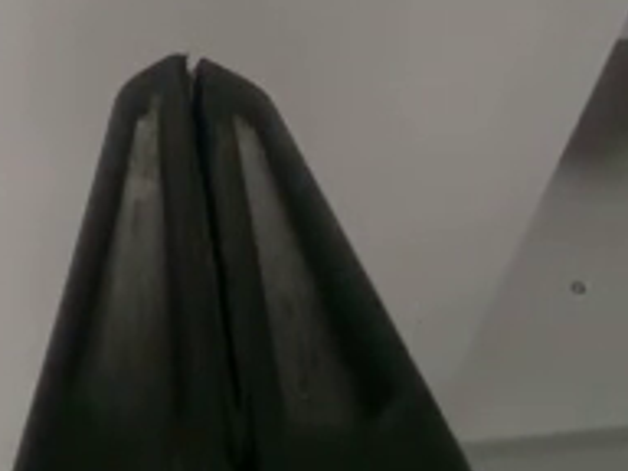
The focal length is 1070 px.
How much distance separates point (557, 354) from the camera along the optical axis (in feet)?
2.009

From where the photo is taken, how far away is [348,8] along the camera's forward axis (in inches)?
11.99

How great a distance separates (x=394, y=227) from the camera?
1.304ft

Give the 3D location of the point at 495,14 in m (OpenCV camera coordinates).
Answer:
(0.051, -0.065, 0.324)

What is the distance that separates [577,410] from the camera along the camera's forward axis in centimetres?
59.6

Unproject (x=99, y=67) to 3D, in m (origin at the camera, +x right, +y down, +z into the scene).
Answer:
(-0.060, -0.047, 0.296)

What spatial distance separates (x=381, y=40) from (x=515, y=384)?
318 millimetres

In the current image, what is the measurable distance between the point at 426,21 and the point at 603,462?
46.9 centimetres

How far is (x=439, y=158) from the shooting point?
37.2cm

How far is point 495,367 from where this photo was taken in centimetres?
60.0

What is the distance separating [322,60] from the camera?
319 millimetres

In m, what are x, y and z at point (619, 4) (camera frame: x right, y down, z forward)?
(0.088, -0.069, 0.334)

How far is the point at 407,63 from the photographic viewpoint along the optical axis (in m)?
0.330

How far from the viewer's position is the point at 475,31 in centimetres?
32.7
